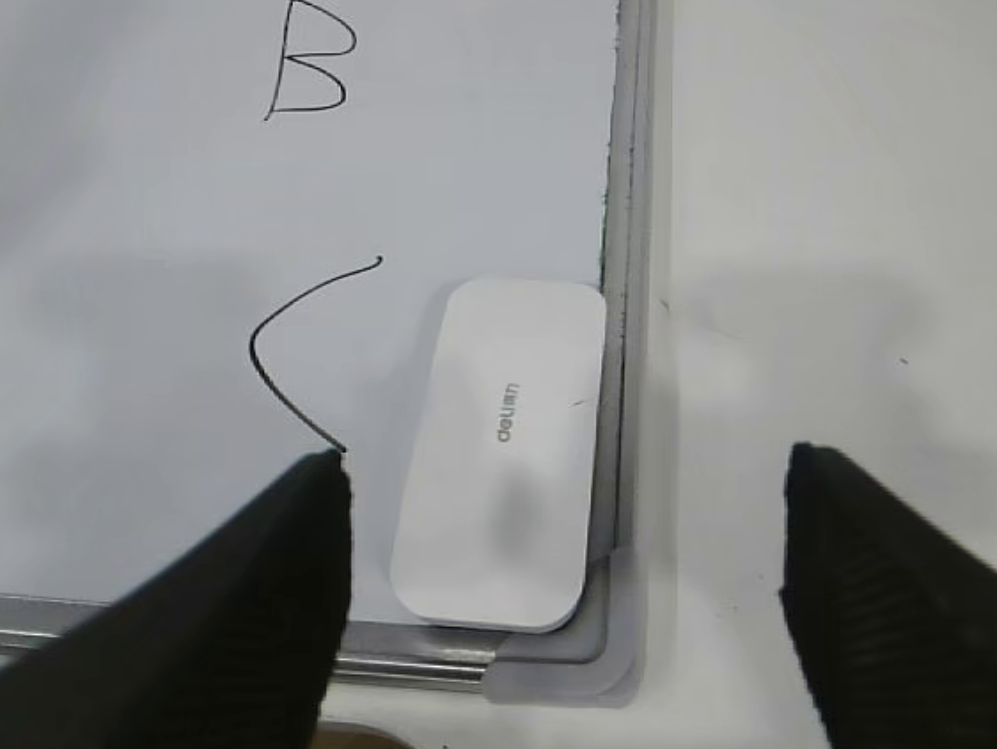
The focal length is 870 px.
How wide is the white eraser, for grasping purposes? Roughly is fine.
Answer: Probably around 6 centimetres.
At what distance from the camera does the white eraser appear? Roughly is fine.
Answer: Depth: 28 centimetres.
